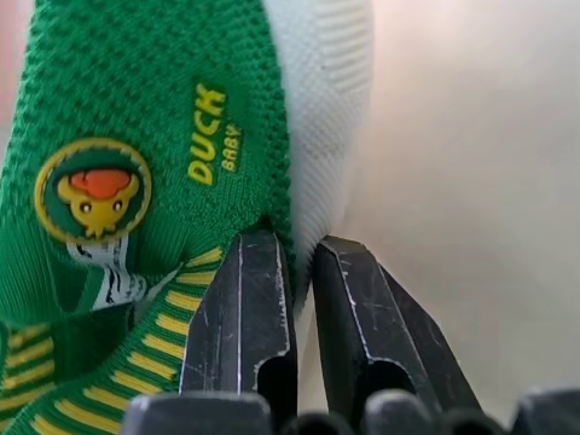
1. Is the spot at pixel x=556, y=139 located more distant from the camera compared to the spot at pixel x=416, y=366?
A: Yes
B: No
A
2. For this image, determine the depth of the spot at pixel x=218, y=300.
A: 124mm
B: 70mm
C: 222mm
B
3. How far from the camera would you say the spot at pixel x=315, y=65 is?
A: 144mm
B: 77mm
B
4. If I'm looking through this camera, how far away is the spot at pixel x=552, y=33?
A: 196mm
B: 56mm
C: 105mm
C
